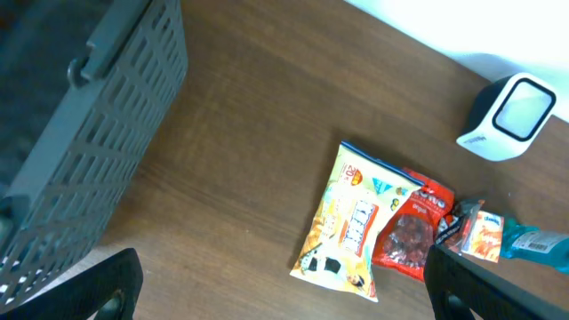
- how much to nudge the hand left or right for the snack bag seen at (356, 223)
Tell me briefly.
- 10.5 centimeters to the right, approximately.
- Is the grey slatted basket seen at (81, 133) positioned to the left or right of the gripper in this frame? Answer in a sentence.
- Pretty sure it's left.
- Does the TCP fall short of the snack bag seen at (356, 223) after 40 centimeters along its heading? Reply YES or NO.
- NO.
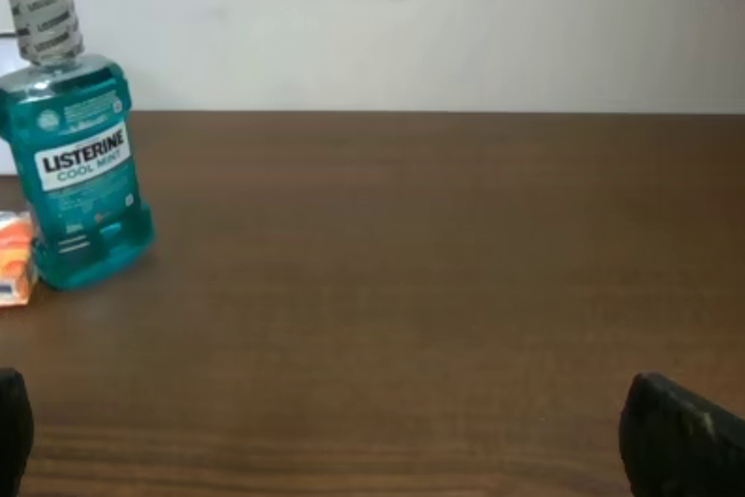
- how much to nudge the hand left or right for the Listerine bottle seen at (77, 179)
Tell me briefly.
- 14.4 centimeters to the left, approximately.
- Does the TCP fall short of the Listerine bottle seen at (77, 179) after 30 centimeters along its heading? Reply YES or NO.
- NO.
